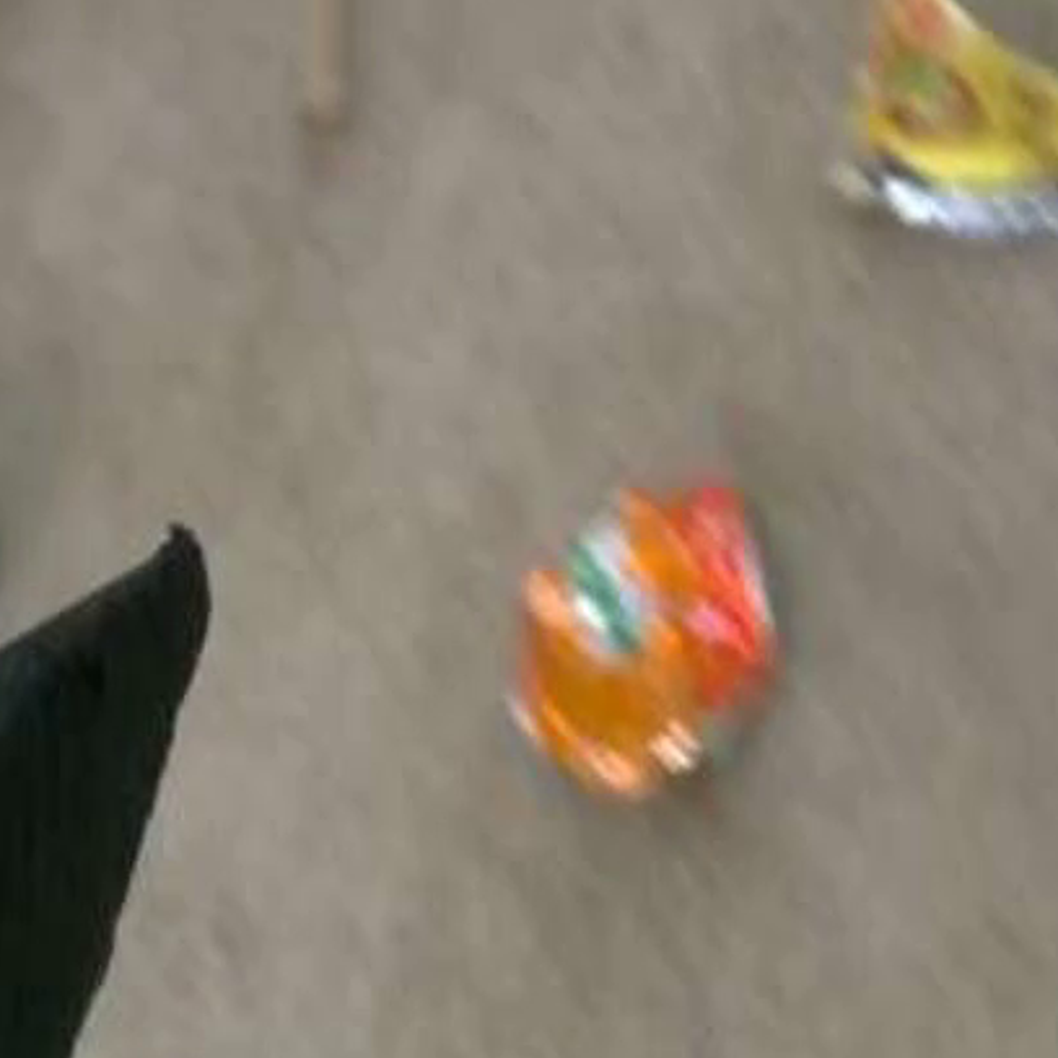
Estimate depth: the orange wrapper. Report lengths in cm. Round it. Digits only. 43
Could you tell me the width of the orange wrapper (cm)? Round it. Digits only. 9
